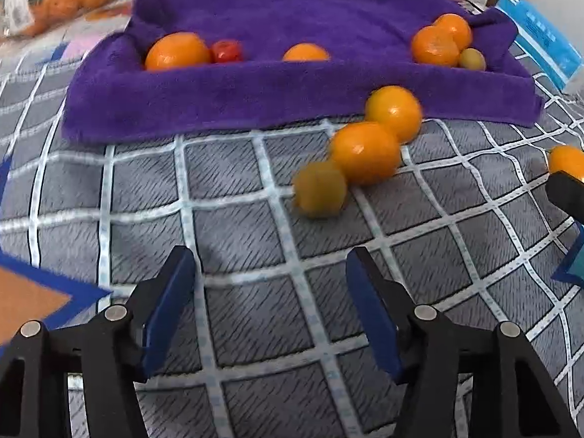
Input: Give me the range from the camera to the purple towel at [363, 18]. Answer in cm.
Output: around 27.4 cm
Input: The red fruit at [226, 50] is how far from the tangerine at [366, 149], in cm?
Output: around 11.2 cm
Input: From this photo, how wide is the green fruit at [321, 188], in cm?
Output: around 2.4 cm
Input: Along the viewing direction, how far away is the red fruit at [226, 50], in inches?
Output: around 7.4 in
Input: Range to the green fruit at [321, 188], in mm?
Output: around 132 mm
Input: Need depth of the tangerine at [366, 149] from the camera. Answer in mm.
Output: around 139 mm
